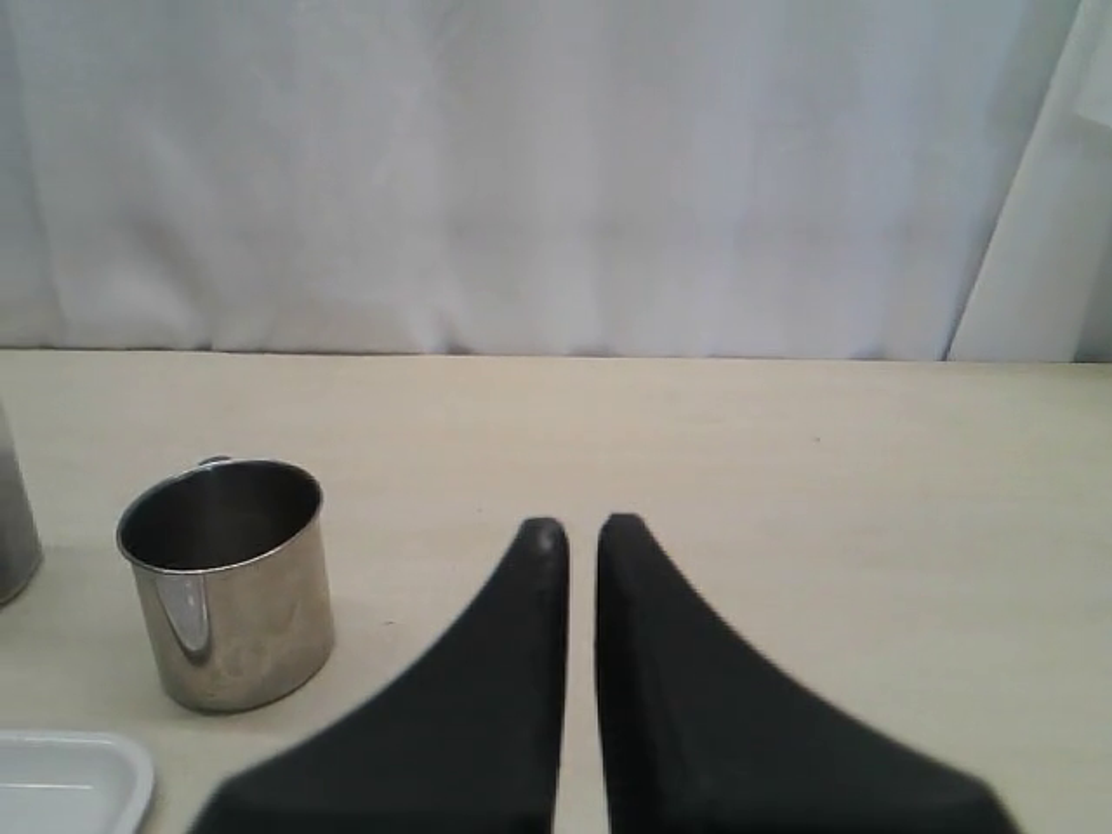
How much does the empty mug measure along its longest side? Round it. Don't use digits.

eleven centimetres

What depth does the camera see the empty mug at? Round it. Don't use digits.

thirty-five centimetres

